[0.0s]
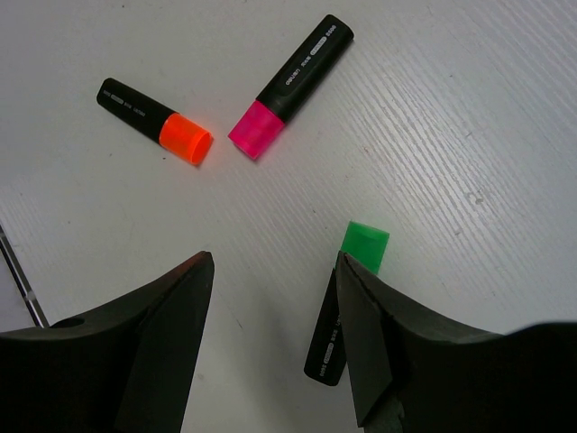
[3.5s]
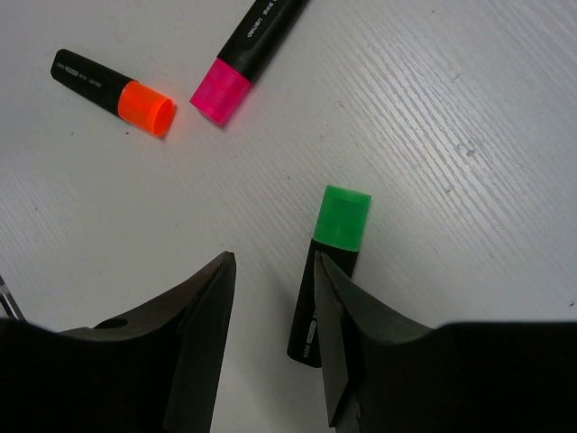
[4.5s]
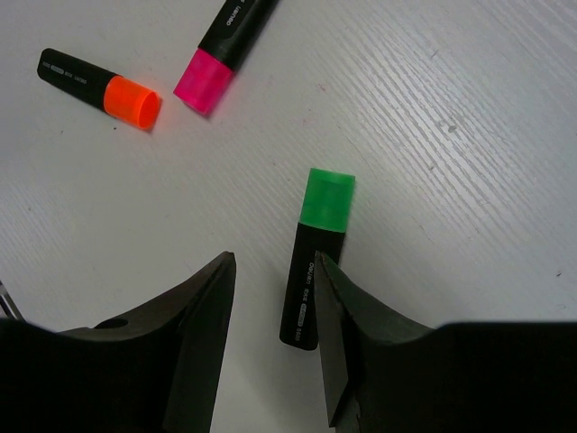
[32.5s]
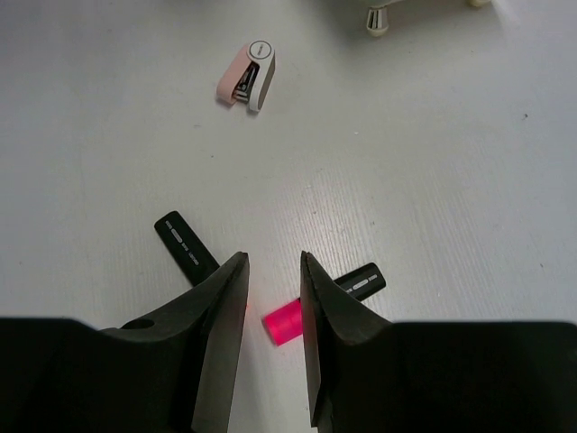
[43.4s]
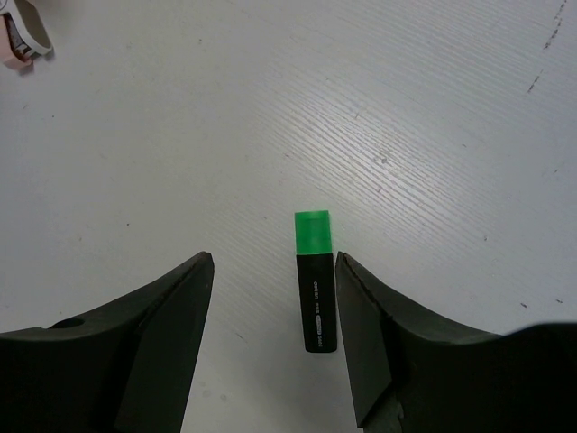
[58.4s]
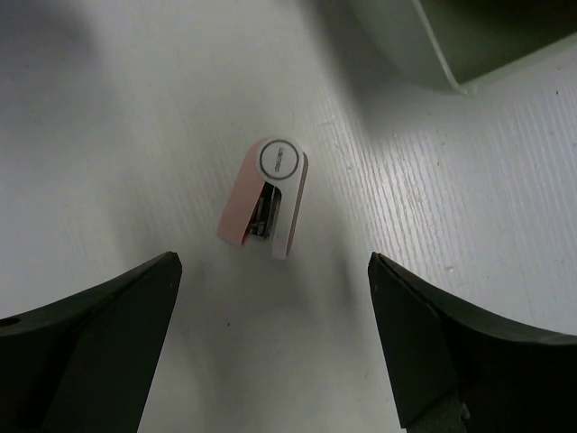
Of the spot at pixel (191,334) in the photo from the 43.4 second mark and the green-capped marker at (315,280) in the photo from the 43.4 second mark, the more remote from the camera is the green-capped marker at (315,280) in the photo from the 43.4 second mark.
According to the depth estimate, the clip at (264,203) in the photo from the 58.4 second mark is 19.4 centimetres from the camera.
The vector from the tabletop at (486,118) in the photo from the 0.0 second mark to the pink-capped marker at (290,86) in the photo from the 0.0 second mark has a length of 12.3 centimetres.
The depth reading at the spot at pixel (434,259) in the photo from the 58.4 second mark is 20.7 centimetres.
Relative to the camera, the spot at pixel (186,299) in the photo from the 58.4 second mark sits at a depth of 22.4 centimetres.
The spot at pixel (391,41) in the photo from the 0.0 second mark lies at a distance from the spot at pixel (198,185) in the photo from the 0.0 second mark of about 16.7 centimetres.
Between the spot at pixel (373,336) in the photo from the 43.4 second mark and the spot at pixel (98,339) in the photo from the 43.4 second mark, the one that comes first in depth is the spot at pixel (98,339) in the photo from the 43.4 second mark.
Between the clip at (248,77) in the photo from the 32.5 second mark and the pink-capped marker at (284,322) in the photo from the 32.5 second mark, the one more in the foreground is the pink-capped marker.
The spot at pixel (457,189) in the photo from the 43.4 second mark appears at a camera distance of 25.5 centimetres.
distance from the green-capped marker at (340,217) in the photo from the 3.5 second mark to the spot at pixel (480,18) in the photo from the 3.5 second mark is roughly 12.7 centimetres
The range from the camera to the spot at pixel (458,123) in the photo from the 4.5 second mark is 18.6 centimetres.
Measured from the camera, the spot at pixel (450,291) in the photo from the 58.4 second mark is 20.8 centimetres away.
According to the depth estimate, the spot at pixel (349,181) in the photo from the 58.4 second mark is 20.8 centimetres from the camera.
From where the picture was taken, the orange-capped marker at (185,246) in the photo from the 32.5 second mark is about 29.4 centimetres away.
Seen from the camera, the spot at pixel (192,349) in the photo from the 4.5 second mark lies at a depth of 8.6 centimetres.
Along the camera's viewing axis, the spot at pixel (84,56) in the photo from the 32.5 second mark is 34.9 centimetres out.
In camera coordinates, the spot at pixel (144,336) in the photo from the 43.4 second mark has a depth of 8.0 centimetres.
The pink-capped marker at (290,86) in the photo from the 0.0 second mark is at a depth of 23.2 centimetres.
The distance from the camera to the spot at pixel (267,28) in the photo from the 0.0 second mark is 25.1 centimetres.
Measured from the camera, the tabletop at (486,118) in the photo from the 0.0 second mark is 21.1 centimetres away.
